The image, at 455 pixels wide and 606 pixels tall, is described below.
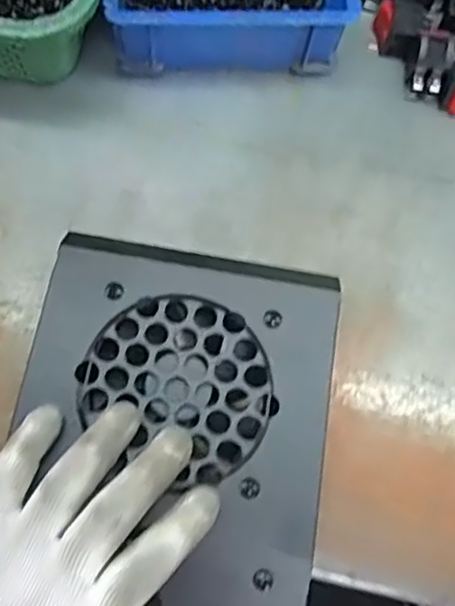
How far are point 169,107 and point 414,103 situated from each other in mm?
157

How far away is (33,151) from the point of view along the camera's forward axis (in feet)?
1.294

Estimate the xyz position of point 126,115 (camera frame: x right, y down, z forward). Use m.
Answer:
(-0.063, -0.119, 0.401)

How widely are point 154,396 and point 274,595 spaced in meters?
0.104

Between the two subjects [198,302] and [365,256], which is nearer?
[198,302]

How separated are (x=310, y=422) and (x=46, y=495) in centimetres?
12.6

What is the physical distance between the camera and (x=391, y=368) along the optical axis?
0.361 m

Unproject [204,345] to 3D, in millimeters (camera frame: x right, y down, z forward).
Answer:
(-12, 20, 331)

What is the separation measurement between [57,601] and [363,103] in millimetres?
324

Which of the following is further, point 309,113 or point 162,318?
point 309,113

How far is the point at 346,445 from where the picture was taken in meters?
0.348

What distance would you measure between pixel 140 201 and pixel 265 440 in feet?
0.518

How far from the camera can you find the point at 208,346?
0.331 m

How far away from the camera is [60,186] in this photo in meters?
0.389

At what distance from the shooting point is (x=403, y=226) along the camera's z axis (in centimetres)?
38.5

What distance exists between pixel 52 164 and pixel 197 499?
0.710ft

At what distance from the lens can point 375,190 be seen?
0.391 meters

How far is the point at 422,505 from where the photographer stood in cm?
34.6

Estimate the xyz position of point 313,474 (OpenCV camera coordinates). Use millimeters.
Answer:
(41, 80, 319)

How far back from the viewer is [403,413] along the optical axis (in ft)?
1.164

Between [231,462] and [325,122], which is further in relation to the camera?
[325,122]
